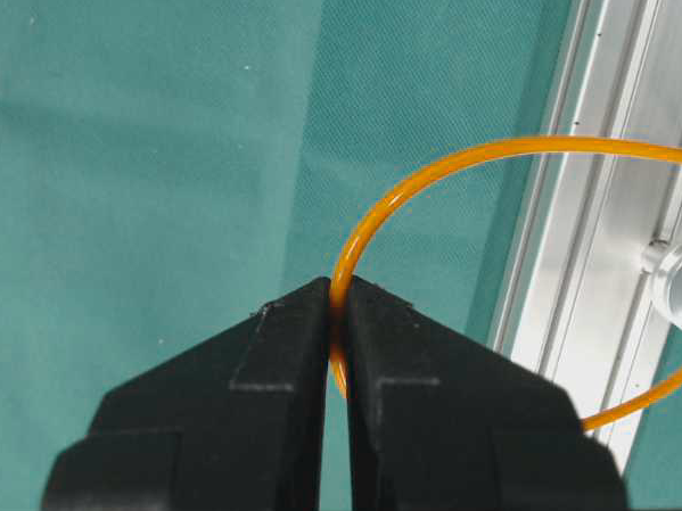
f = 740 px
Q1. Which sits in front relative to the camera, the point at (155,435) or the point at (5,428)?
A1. The point at (155,435) is closer to the camera.

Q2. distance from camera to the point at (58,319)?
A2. That's 30.9 centimetres.

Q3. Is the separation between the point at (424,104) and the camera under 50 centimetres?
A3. Yep.

